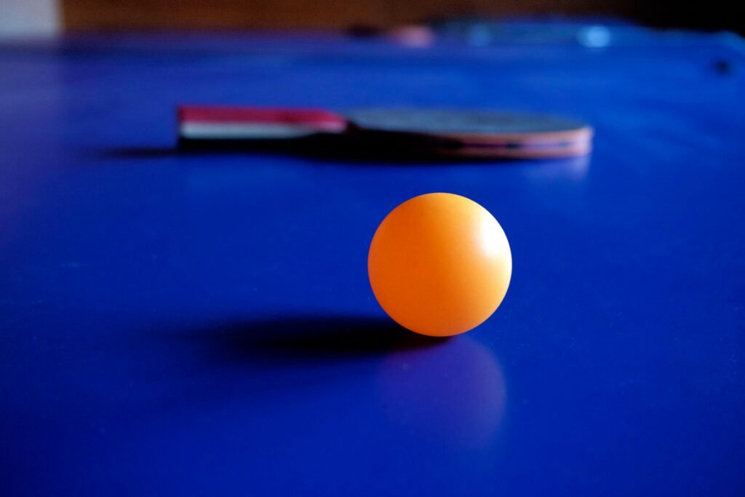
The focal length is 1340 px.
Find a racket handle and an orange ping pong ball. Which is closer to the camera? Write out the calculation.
Racket handle: at (255, 123), depth ~ 70.0 cm
Orange ping pong ball: at (439, 265), depth ~ 42.8 cm
Comparison: 42.8 < 70.0
Closer to the camera: orange ping pong ball
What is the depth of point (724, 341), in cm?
44.5
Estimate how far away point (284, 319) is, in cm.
45.6
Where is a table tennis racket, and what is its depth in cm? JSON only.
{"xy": [396, 129], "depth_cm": 68.6}
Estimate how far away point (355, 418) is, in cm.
40.4
